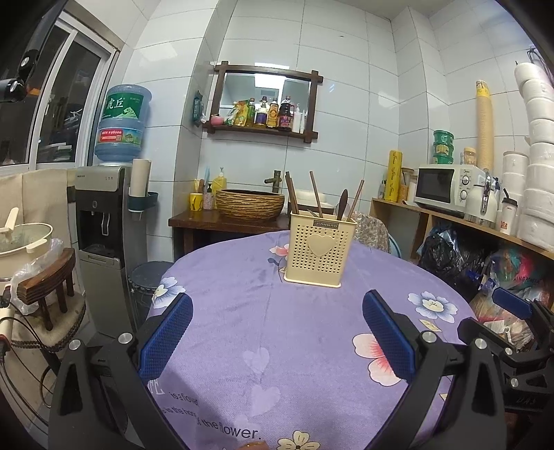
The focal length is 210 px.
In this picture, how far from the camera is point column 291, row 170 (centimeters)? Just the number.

140.7

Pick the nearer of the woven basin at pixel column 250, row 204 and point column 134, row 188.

point column 134, row 188

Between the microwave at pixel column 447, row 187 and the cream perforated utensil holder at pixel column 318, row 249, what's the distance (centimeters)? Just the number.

92.8

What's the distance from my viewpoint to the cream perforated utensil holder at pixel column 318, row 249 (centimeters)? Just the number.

44.6

